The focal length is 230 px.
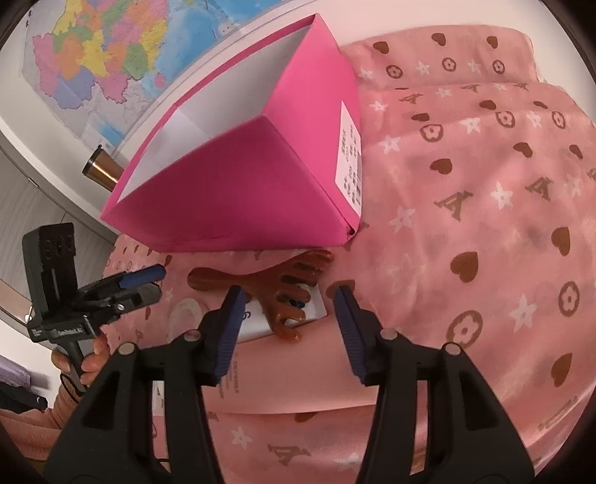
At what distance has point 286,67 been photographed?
8.6 centimetres

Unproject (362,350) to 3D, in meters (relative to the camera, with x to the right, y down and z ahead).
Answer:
(0.026, 0.042, 0.071)

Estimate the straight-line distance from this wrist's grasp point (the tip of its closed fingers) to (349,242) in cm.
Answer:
5.3

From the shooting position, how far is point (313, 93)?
103 mm

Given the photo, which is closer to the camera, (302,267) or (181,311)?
(302,267)

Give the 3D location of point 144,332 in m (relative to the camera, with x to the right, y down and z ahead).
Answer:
(-0.179, 0.123, 0.223)

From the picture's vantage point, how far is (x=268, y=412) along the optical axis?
0.095 metres

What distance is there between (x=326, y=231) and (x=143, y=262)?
0.321 meters

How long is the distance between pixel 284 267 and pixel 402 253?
0.074 metres

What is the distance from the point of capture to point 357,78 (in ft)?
0.770

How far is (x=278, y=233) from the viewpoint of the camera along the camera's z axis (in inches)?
5.98

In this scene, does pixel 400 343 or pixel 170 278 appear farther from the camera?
pixel 170 278

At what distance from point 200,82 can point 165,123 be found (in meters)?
0.092

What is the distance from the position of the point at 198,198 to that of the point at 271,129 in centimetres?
7.4

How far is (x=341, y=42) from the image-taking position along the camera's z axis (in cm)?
21.9

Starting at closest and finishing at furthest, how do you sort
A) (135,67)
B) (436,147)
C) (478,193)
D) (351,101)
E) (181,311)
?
(478,193)
(436,147)
(351,101)
(181,311)
(135,67)

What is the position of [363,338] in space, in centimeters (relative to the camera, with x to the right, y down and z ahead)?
(2.7, 3.9, 7.5)

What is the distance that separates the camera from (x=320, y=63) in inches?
4.78

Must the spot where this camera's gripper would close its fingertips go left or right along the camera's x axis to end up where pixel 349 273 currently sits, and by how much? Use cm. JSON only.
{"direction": "right", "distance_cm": 3.7}

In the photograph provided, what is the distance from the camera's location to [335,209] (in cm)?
11.6

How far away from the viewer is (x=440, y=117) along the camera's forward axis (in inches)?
6.13

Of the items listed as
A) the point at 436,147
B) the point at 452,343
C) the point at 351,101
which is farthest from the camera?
the point at 351,101

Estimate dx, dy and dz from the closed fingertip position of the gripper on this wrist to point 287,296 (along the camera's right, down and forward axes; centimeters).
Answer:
(-0.2, 0.1, 0.1)

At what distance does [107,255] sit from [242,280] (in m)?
1.522

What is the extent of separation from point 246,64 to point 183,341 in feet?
1.066

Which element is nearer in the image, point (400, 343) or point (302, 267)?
point (400, 343)

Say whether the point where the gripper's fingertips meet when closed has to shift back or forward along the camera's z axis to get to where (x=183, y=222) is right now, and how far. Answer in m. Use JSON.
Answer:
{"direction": "forward", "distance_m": 0.039}
